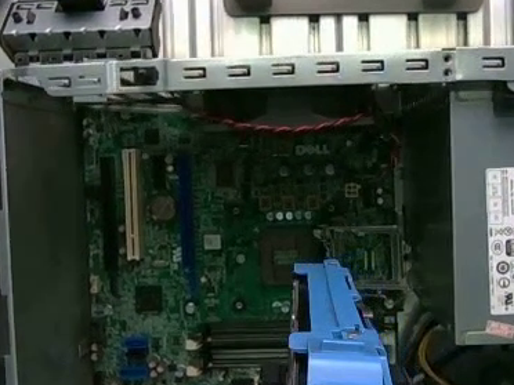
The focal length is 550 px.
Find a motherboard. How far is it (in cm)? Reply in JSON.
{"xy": [205, 209], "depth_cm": 42.9}
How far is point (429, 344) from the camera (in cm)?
43.7
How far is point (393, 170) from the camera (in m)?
0.426
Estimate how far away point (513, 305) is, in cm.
28.7
